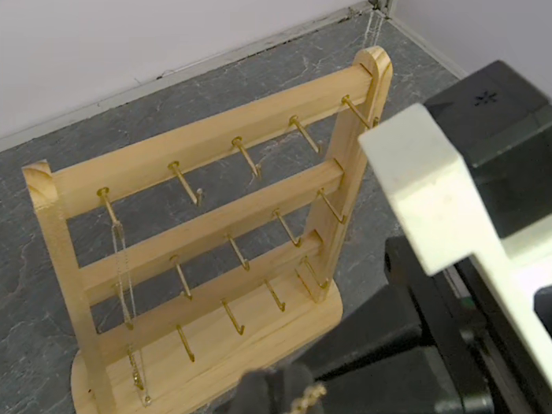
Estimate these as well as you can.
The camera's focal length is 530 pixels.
I need the actual distance from the jewelry display stand at 145,171 to point 183,238, not the on-screen one. I need it in millimetres.
Answer: 84 mm
If I drew a straight line from point 431,160 to point 313,25, how long would it be? I need it in millimetres.
Answer: 741 mm
Which is farther from the spot the photo was taken from, the jewelry display stand at 145,171 or point 489,201?
Answer: the jewelry display stand at 145,171
What's the length of the vector from point 420,20 to point 509,141? I need it in millimetres.
Answer: 800 mm
What's the z-distance of point 183,238 from the camera? I need it in millimetres.
Answer: 369 mm
